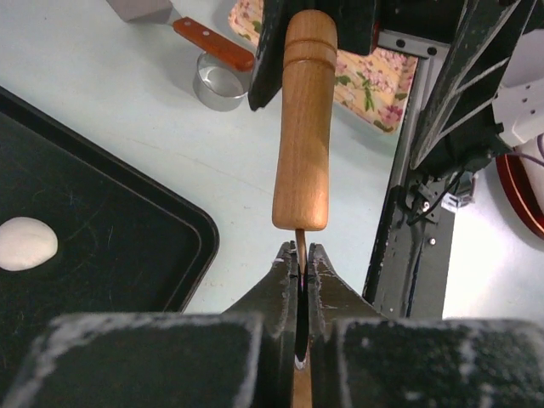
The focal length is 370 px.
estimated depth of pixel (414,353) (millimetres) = 31
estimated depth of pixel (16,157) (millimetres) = 375
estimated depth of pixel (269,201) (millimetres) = 460
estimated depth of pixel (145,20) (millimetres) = 468
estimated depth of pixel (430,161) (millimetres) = 532
